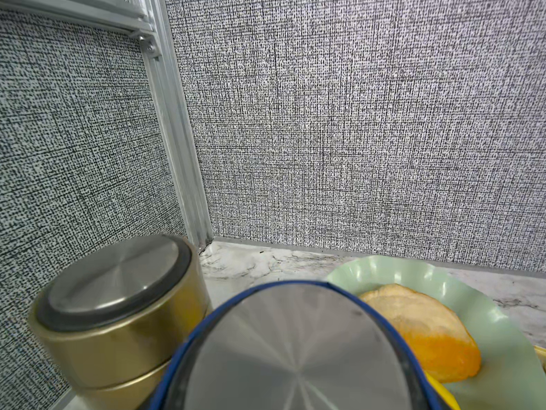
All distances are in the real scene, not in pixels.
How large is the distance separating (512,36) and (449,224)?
10.76 inches

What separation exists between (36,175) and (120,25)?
227 mm

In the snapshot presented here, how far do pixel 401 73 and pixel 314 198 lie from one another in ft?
0.806

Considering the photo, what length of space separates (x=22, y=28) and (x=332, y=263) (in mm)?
505

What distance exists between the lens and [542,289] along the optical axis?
328 millimetres

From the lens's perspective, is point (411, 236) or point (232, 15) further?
point (411, 236)

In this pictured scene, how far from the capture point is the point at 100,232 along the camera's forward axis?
376mm

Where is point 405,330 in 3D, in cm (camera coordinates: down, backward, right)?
(12.2, -22.9, 13.8)

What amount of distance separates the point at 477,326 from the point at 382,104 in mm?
318

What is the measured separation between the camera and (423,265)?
0.312 meters

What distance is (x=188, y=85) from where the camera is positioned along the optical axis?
45.9cm

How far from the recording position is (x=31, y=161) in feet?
0.969

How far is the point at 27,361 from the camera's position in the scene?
29.8cm

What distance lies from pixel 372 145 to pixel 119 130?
1.393 ft

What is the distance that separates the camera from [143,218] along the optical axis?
44.7 cm

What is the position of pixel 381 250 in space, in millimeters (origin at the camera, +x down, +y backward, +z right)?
(90, -468, 229)

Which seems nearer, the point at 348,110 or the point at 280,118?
the point at 348,110

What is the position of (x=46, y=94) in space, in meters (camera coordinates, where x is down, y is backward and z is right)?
(-0.125, -0.305, -0.272)

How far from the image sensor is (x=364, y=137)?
1.319 ft

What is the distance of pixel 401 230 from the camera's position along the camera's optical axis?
1.450 ft
